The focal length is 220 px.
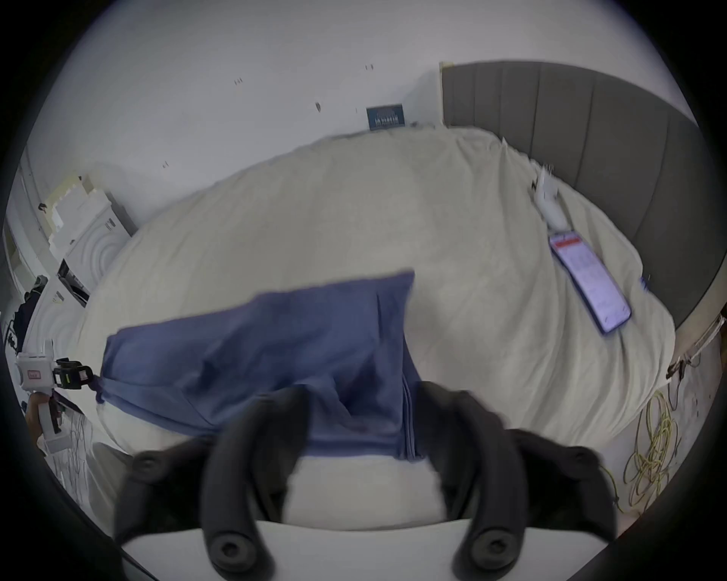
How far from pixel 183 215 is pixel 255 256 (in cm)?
66.7

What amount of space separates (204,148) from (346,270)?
1238 mm

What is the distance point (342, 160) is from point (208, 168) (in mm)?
952

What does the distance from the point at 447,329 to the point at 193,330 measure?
345 mm

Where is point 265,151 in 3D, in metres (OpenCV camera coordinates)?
(-0.505, -0.723, 0.885)

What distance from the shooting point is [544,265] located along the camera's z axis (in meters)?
0.213

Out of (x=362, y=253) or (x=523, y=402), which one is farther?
(x=362, y=253)

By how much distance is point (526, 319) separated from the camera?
0.603 feet

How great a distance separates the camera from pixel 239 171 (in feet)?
3.023

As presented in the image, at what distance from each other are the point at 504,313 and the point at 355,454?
0.201 meters

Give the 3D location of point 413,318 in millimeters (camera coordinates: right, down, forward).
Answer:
(51, 28, 217)

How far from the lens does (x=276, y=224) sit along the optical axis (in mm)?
371

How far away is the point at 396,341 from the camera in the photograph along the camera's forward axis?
0.617ft

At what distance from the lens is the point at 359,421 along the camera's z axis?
16.1cm

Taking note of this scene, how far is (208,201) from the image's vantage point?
0.623 metres

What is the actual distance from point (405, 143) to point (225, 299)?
60.8 cm

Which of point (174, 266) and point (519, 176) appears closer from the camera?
point (519, 176)

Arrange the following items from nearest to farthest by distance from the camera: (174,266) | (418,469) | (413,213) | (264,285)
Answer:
(418,469)
(264,285)
(413,213)
(174,266)

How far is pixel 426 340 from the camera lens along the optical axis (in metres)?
0.201

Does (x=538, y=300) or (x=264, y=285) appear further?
(x=264, y=285)

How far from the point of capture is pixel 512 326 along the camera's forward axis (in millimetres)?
185

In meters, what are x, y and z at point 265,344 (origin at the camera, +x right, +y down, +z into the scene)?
(-0.109, 0.060, 0.219)

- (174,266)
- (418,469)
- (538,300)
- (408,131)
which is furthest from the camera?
(408,131)
